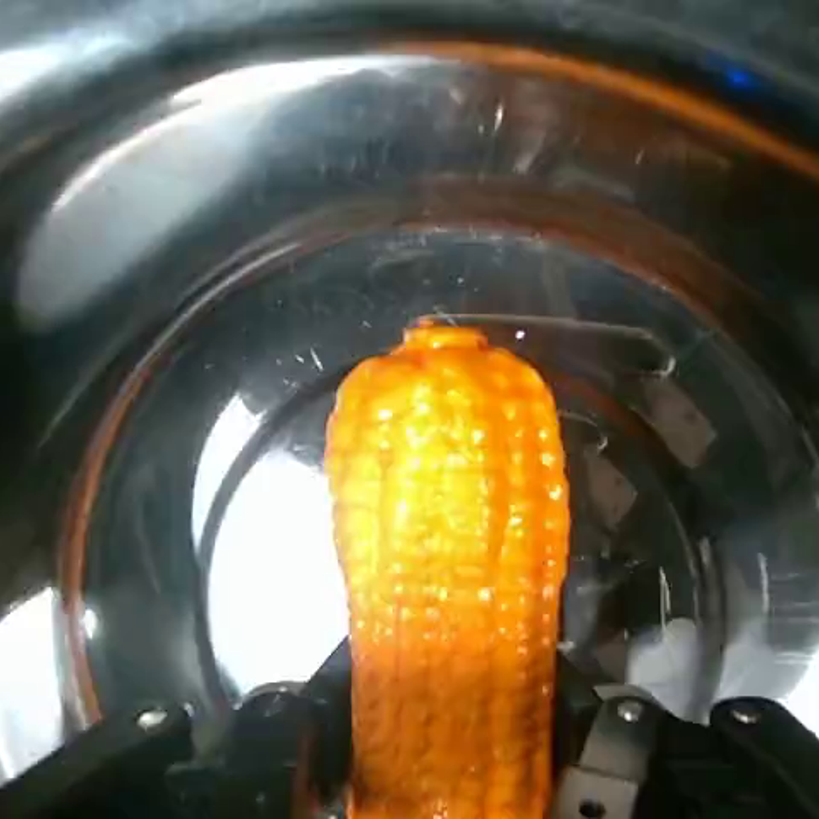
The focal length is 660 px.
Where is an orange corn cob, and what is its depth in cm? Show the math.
Pixel: (444, 456)
Edge pixels: (346, 580), (564, 568)
Size in pixels = √((564 − 346)² + (580 − 568)²) = 218 px
Actual size ≈ 3.9 cm
Depth = focal length × actual size ÷ size in pixels = 660 × 3.9 ÷ 218 = 11.8 cm
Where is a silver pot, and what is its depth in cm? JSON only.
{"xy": [744, 220], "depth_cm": 15.6}
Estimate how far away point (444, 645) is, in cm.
11.1
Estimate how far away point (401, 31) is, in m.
0.134
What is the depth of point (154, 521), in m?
0.172
